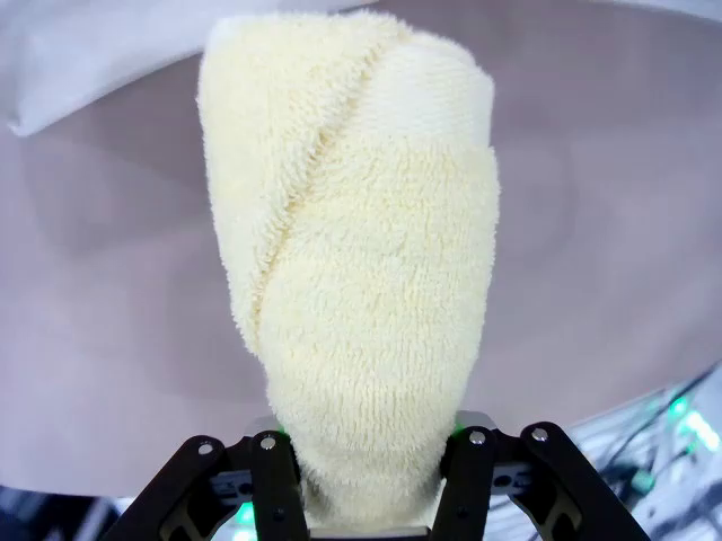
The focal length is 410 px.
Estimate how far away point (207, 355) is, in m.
0.26
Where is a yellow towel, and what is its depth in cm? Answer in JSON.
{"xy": [354, 188], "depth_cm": 7.6}
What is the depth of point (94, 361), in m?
0.26
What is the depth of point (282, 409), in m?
0.10
